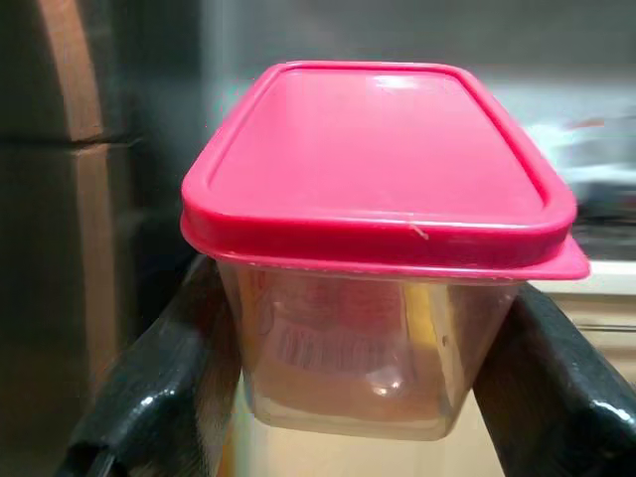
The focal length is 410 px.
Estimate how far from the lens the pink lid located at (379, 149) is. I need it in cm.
7.6 centimeters
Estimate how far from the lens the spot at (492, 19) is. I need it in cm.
86.1 centimeters
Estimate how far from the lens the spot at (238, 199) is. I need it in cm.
6.0 centimeters
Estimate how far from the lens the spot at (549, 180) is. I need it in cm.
6.5 centimeters
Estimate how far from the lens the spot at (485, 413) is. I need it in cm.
8.1 centimeters
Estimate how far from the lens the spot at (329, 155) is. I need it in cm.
7.4 centimeters
